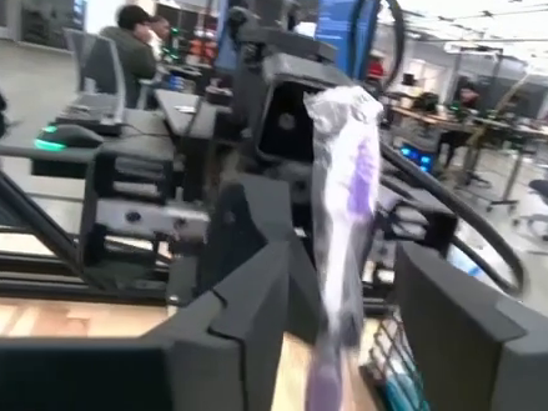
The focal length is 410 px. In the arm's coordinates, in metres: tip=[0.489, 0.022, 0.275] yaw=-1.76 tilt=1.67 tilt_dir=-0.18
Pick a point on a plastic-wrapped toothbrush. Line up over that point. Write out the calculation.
Plastic-wrapped toothbrush: pixel (341, 199)
Where the gripper would land: (315, 370)
Error right in the picture ~ -0.002 m
Error up in the picture ~ 0.013 m
Picture right, in the arm's axes = (cos(yaw), sin(yaw)) = (cos(-1.76), sin(-1.76)) = (-0.188, -0.982)
Picture up, in the arm's axes = (-sin(yaw), cos(yaw)) = (0.982, -0.188)
Move = error right * picture right + error up * picture up = -0.002 * (-0.188, -0.982) + 0.013 * (0.982, -0.188) = (0.013, 0.000) m
Goal = tip + move = (0.489, 0.022) + (0.013, 0.000) = (0.502, 0.022) m
Length of the move = sqrt(0.013**2 + 0.000**2) = 0.013 m
Already lined up (within 0.02 m)? 0.013 < 0.02, so yes
